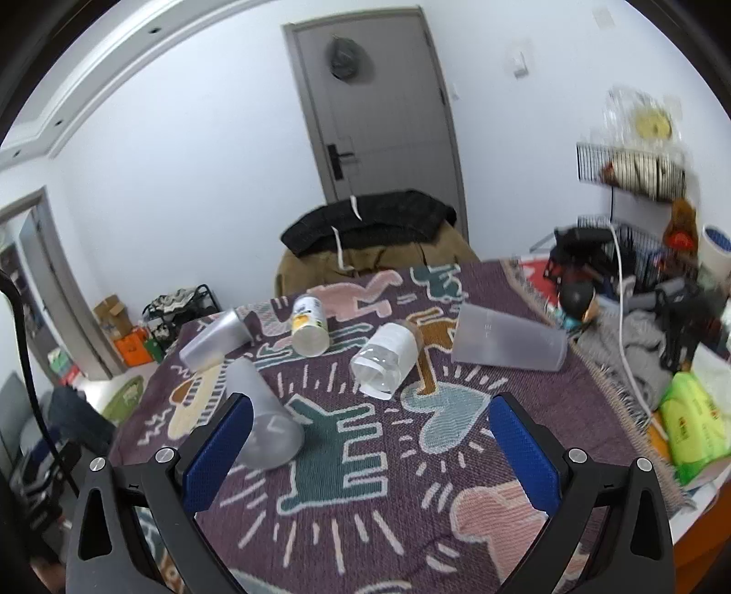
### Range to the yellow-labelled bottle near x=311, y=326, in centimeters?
Estimated at 43.4 cm.

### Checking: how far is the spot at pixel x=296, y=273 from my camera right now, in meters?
About 0.763 m from the camera.

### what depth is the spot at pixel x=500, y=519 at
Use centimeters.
18.9 cm.

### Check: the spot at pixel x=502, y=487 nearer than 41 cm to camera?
yes

